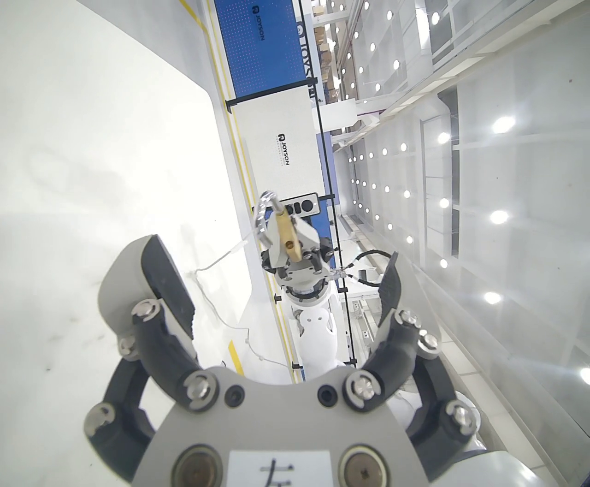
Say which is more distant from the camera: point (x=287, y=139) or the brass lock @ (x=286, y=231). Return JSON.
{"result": "point (x=287, y=139)"}
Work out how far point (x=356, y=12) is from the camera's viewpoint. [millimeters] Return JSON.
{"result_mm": 5076}
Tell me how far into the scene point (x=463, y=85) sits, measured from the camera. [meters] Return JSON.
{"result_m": 3.605}
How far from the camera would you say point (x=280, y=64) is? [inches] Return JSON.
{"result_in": 88.7}
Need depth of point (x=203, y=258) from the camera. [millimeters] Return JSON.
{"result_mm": 440}
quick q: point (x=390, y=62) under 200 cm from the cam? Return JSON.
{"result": false}
